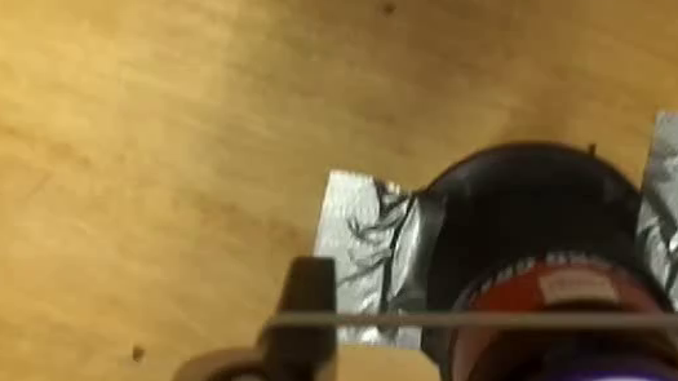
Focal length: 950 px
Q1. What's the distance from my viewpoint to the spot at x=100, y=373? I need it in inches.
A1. 15.0 inches

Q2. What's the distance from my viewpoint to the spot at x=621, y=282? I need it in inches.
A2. 10.8 inches

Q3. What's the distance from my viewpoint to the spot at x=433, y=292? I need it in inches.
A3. 13.9 inches

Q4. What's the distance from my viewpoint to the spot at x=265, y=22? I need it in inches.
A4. 13.2 inches

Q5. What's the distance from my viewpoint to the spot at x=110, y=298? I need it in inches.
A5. 14.6 inches

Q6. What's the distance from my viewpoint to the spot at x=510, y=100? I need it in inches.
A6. 13.4 inches

